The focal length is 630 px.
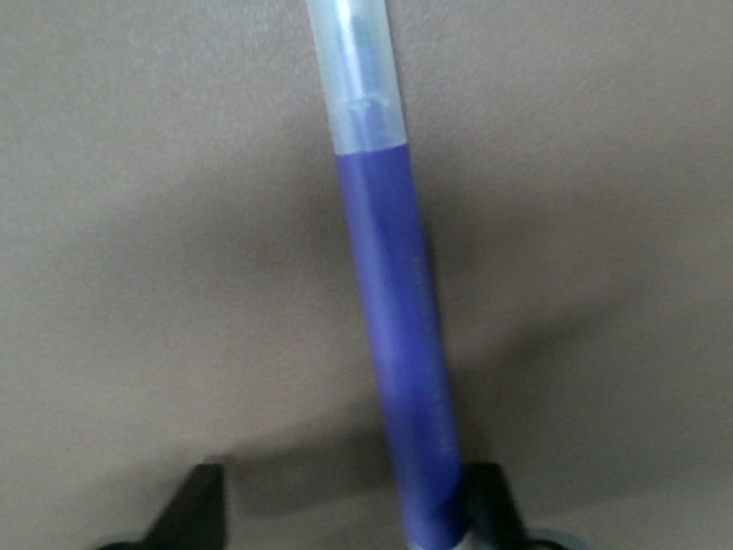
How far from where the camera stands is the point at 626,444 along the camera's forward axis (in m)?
0.148

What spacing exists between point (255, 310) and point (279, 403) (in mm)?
23

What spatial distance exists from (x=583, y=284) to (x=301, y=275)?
0.203ft

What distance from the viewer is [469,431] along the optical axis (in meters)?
0.148

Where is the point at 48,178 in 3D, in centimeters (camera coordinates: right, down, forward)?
(-6.8, -2.1, 13.7)

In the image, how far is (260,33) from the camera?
0.411 ft

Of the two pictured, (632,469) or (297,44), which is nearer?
(297,44)

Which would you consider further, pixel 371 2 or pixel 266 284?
pixel 266 284

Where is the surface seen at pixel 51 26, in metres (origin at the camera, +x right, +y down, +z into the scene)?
(-0.064, -0.050, 0.127)

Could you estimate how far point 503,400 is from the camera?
0.478 feet

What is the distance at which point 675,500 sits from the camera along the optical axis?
0.151 metres

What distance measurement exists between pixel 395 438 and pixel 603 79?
87mm

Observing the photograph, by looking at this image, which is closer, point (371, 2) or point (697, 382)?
point (371, 2)

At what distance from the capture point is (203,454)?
0.154 metres

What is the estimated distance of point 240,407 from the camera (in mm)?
150

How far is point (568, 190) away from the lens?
0.131m

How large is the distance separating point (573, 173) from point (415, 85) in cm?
3.8

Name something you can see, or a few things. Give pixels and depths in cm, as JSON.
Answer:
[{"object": "dark purple pen", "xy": [389, 281], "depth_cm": 12.8}]
